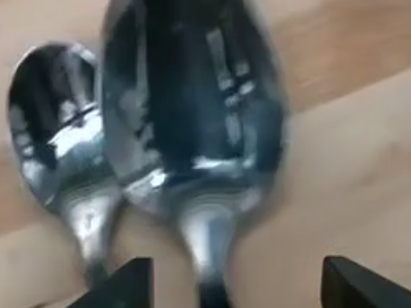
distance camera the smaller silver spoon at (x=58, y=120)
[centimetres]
approximately 11.8 centimetres
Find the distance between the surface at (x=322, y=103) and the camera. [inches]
approximately 4.8 inches
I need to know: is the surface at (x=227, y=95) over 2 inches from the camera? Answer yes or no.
yes
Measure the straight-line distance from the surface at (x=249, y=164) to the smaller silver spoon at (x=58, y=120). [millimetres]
approximately 43 millimetres
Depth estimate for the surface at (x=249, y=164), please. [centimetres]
approximately 10.9 centimetres
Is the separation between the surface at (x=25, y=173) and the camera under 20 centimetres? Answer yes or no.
yes
